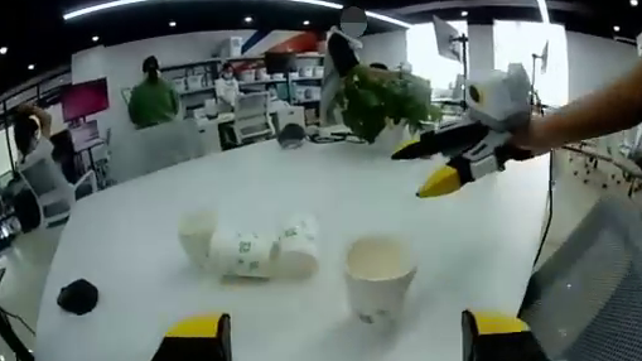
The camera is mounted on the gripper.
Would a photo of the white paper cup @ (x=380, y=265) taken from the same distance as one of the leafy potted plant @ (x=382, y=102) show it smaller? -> yes
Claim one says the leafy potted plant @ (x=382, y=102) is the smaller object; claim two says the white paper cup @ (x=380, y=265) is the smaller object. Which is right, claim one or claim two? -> claim two
